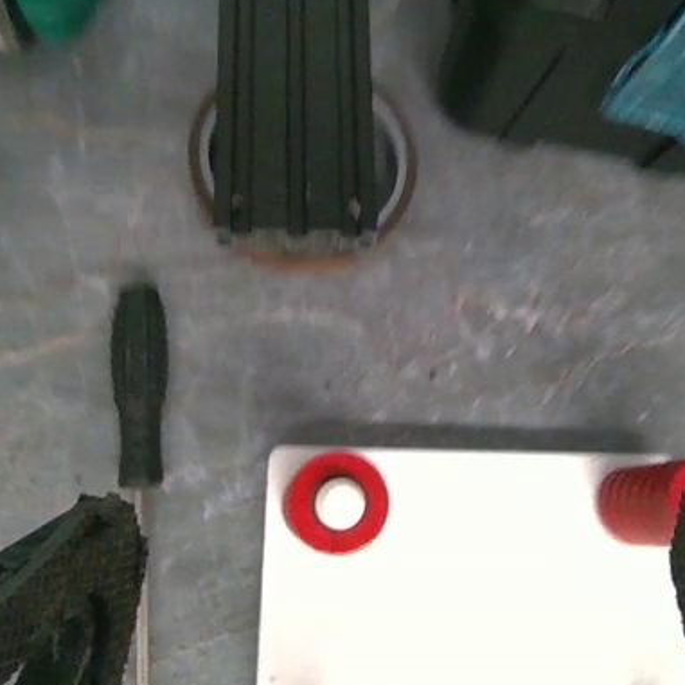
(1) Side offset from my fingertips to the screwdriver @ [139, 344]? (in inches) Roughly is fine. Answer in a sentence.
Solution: The lateral shift required before the jaws line up with the screwdriver @ [139, 344] is 4in to the left.
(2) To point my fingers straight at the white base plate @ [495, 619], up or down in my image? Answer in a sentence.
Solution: In the camera picture, the vertical way to aim at the white base plate @ [495, 619] is down.
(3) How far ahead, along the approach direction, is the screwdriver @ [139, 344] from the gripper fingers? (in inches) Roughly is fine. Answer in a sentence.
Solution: Depth-wise, along the approach, the screwdriver @ [139, 344] lies in front of the fingers by 6in.
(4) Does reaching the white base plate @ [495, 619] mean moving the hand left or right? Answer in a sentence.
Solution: With the gripper as reference, the white base plate @ [495, 619] sits to the right.
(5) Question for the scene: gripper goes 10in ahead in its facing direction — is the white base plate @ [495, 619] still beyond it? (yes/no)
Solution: no
